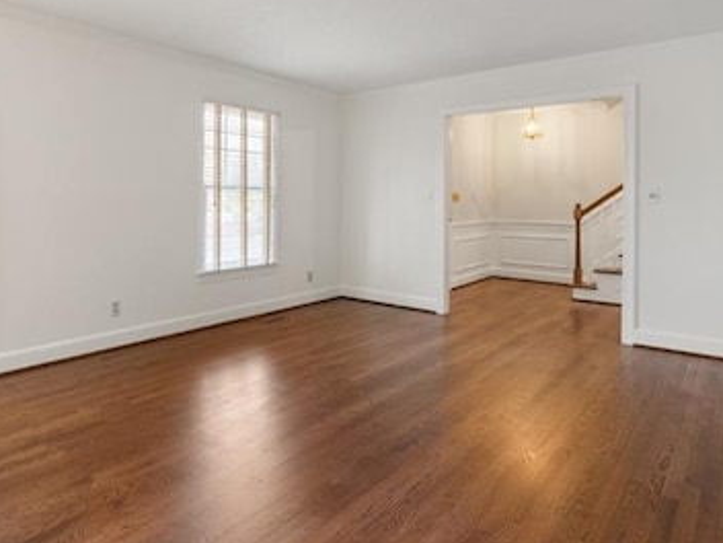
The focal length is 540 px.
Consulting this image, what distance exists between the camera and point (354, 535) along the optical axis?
84.4 inches

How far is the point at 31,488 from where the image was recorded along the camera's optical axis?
219 centimetres

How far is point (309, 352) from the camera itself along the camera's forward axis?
450cm

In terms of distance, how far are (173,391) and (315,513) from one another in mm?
1554

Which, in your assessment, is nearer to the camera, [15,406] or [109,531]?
[109,531]

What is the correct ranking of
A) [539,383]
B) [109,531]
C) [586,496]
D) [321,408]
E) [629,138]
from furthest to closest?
[629,138] > [539,383] > [321,408] > [586,496] > [109,531]

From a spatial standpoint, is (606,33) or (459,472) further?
(606,33)

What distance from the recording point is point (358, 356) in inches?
176

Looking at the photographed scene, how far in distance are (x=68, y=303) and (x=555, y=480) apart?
3.34 m

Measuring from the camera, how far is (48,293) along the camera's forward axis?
3.70 meters

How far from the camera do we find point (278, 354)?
14.4 feet

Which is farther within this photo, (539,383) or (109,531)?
(539,383)

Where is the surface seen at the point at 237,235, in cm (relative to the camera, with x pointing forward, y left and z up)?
(543, 131, 38)

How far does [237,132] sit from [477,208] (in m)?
4.97

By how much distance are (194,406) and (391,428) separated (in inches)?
45.5

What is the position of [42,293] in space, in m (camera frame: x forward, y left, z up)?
(3.66, 2.38, -0.17)

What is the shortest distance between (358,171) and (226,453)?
4.59 meters

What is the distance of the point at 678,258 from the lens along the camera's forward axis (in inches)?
199

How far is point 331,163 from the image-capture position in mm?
6642

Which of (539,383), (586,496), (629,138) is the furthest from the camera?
(629,138)

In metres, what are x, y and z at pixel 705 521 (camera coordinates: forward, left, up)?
(2.52, -1.28, -0.94)

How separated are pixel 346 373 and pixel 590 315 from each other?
3.58 meters

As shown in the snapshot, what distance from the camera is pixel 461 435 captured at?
10.3 feet
